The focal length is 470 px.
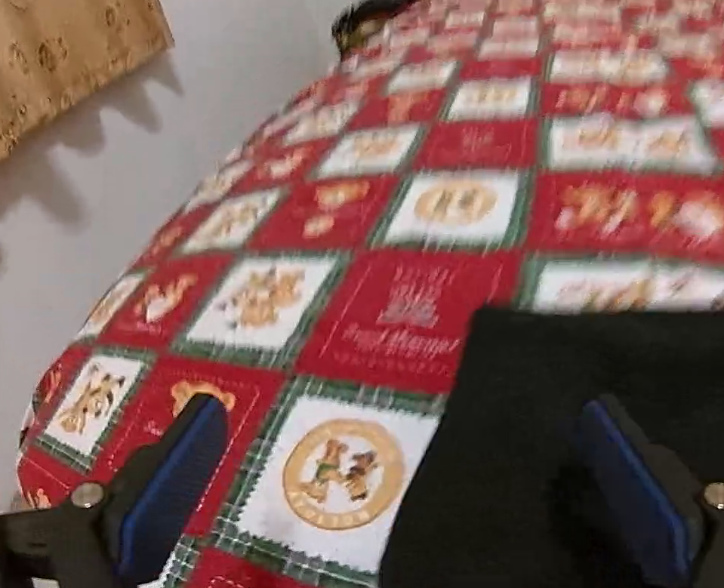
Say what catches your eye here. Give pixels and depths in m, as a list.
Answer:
- red patchwork quilt (467,147): 0.362 m
- black pants (716,396): 0.145 m

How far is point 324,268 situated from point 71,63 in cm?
102.7

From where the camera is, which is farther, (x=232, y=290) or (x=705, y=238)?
(x=232, y=290)

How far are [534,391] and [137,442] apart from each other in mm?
209

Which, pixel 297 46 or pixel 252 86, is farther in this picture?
pixel 297 46

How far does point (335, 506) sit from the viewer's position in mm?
178

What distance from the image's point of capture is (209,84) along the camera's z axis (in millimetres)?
1352

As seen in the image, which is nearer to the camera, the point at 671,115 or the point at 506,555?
the point at 506,555

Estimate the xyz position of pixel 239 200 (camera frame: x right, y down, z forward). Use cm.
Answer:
(-11.5, -8.6, 41.7)

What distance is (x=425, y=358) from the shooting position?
0.718 feet

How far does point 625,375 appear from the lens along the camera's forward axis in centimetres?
16.8

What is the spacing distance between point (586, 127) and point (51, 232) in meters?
1.124

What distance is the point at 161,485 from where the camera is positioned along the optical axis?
82 mm

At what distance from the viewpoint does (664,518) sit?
6.4 centimetres

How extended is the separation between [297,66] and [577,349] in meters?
1.845

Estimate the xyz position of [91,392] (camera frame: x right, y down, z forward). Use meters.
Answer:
(-0.187, 0.069, 0.277)

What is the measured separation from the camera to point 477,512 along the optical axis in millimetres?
153

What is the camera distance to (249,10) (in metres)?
1.448
